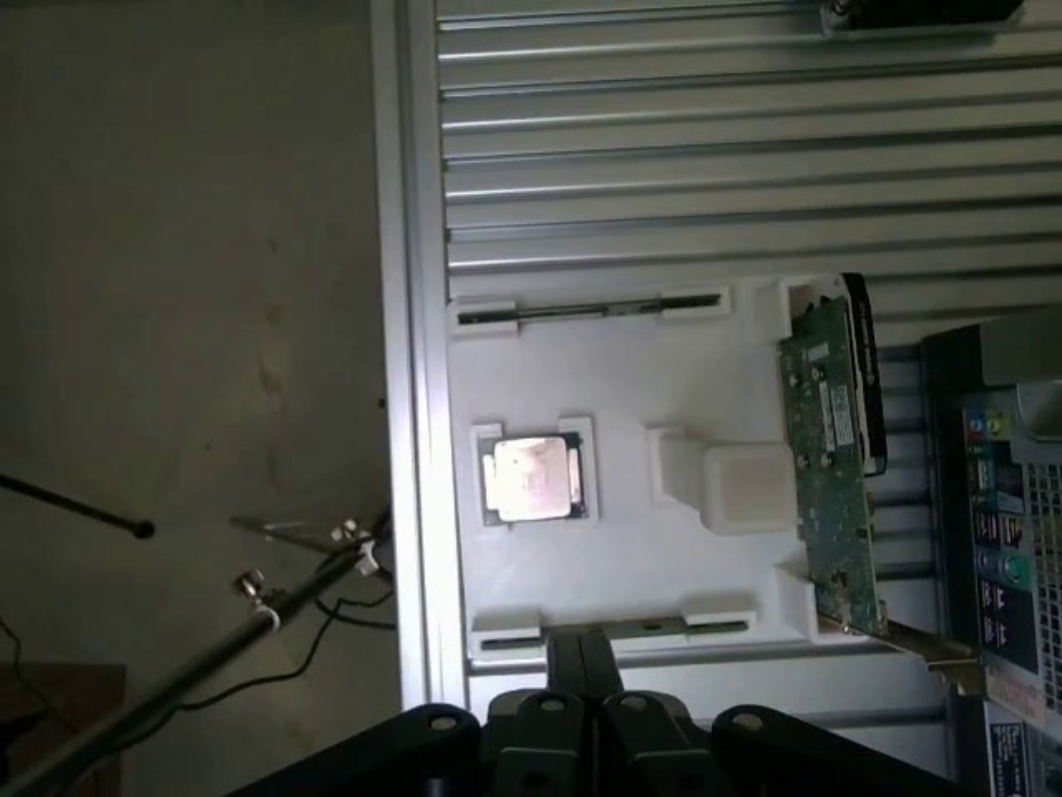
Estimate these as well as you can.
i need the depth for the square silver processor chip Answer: 33.3 cm
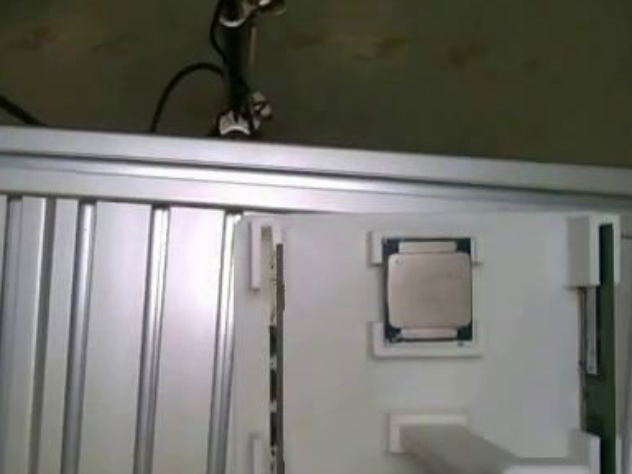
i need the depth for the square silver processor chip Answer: 32.1 cm
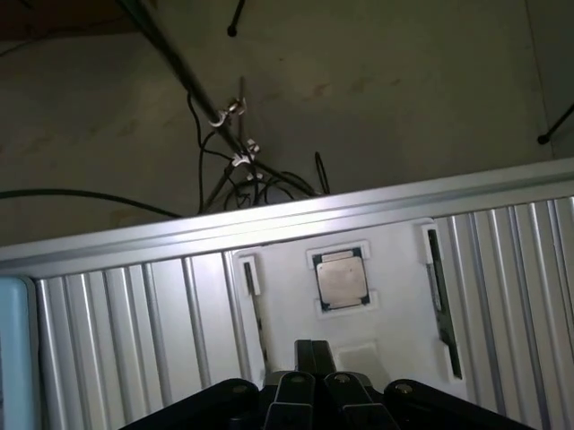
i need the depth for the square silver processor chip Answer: 31.5 cm
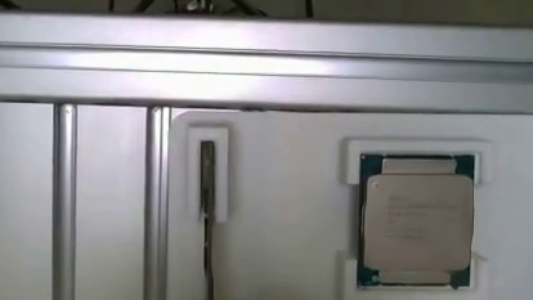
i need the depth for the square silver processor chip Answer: 19.1 cm
